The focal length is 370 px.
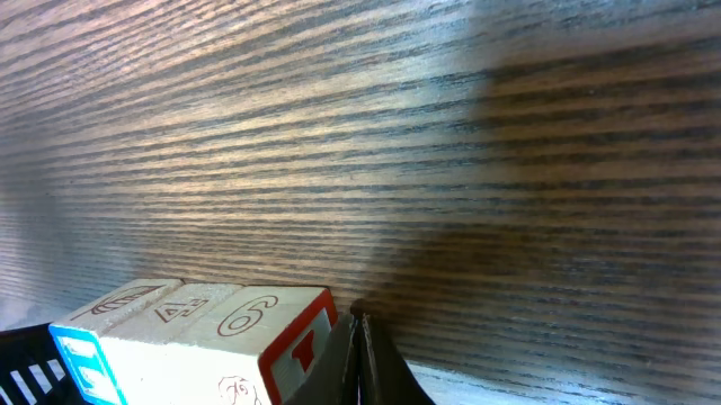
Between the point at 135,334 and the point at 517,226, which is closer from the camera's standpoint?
the point at 517,226

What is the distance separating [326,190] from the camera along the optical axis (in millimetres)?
89

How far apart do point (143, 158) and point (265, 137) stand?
51 mm

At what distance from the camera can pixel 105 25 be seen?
10.4cm

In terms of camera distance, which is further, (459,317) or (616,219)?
(459,317)

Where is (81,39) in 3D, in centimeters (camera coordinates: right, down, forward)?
(-8.4, -4.9, 11.1)

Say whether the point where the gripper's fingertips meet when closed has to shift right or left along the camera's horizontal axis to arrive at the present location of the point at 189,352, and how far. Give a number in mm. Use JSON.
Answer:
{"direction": "left", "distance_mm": 39}

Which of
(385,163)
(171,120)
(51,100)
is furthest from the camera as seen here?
(51,100)

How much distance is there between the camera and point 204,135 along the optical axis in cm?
10.1

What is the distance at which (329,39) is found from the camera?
0.08 m

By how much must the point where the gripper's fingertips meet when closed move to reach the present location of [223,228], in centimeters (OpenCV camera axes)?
(-4.0, -2.6, 1.5)

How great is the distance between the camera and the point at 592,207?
0.214 feet

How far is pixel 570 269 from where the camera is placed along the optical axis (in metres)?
0.07

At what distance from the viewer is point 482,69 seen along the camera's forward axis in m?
0.07

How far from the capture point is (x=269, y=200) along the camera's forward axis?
0.10 meters

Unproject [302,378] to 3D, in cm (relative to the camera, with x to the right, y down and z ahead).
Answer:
(-1.3, 4.1, 8.5)

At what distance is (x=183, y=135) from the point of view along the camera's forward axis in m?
0.10

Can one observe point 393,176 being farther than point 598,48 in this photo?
Yes

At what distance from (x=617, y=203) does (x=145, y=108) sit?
0.12 meters

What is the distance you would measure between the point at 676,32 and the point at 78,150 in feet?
0.55

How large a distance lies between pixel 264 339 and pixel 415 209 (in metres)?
0.04

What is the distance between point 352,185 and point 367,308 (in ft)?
0.11

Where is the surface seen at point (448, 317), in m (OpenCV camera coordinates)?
(0.021, 0.027, 0.085)

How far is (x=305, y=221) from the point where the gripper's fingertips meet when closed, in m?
0.03

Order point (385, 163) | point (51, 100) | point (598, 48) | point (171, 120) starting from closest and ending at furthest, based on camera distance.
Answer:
1. point (598, 48)
2. point (385, 163)
3. point (171, 120)
4. point (51, 100)

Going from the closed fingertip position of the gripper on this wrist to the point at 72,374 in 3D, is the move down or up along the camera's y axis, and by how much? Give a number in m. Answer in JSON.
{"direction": "down", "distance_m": 0.022}

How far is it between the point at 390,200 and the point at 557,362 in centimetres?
5.0
